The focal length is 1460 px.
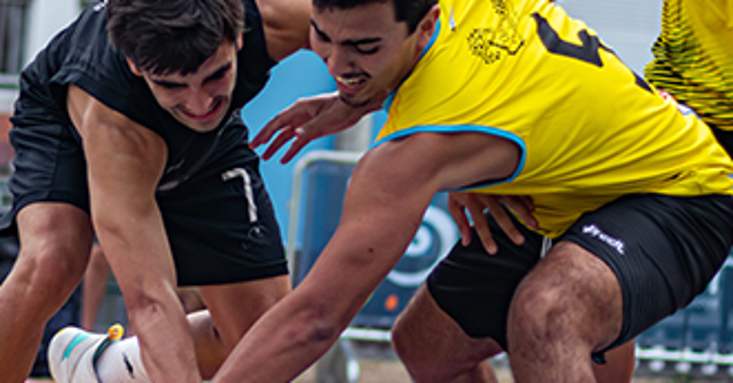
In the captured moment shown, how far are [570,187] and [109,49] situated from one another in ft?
3.59

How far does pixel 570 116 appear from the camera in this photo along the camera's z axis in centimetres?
314

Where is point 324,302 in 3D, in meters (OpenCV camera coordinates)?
(-0.08, 0.22, 2.90)

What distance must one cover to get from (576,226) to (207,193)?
1032 millimetres

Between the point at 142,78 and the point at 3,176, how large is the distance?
1061 cm

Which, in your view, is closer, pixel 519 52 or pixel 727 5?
pixel 519 52

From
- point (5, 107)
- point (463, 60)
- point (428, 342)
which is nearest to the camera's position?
point (463, 60)

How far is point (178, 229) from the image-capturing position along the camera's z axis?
3.82m

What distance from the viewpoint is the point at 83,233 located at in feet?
11.7

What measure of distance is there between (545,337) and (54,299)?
3.82ft

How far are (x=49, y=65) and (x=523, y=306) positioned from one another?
1.39 metres

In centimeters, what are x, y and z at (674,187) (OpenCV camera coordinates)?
(70, -1, 346)

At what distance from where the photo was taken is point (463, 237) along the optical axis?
11.7ft

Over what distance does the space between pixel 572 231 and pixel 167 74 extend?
3.17 feet

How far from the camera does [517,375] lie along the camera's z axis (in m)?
3.07

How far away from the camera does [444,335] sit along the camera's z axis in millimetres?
3528

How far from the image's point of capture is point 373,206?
114 inches

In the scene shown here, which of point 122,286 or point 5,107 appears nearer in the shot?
point 122,286

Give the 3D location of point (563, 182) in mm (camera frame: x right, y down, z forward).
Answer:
(429, -20, 3276)

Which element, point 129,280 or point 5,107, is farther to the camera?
point 5,107

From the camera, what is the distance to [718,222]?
3507 millimetres

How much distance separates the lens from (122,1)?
3.10 metres

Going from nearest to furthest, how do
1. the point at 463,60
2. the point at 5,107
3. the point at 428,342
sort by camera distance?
1. the point at 463,60
2. the point at 428,342
3. the point at 5,107
